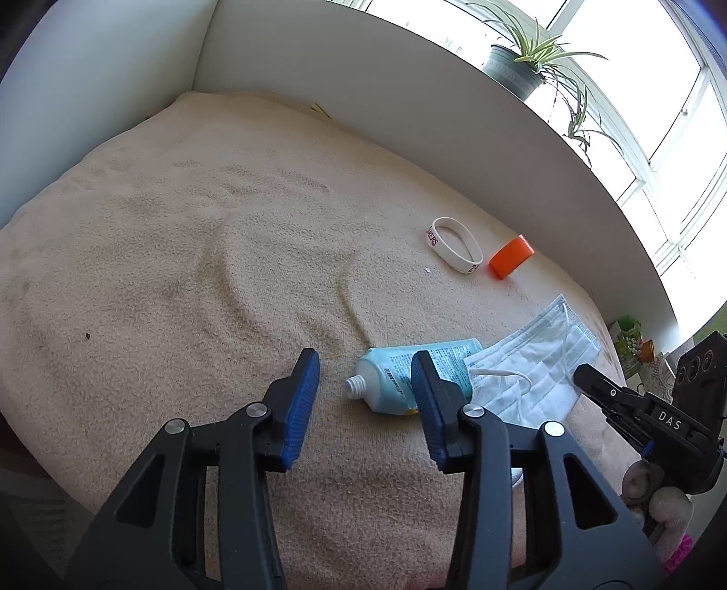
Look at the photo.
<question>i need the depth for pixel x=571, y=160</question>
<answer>32.0 centimetres</answer>
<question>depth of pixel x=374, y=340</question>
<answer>14.3 centimetres</answer>
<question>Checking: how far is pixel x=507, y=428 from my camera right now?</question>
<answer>6.9 centimetres</answer>
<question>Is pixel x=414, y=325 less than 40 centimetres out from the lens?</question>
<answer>yes</answer>
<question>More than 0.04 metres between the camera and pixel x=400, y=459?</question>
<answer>yes</answer>
